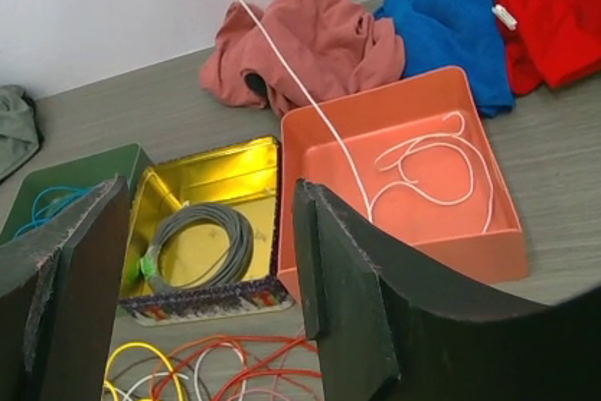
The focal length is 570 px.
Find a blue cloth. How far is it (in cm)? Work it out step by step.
Position in the image: (444, 23)
Edges: (405, 56), (501, 40)
Size in pixels = √((501 − 405)² + (56 − 40)²) = 97 px
Physical size ≈ 9.2 cm
Distance from the camera = focal length × physical size ÷ size in pixels = 570 × 9.2 ÷ 97 = 54.1 cm
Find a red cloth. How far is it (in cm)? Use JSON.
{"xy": [342, 52], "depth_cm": 63.1}
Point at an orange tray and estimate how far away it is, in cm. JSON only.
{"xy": [381, 117], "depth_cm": 58.0}
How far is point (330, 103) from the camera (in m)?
0.57
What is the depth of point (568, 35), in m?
0.51
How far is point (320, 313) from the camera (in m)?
0.12
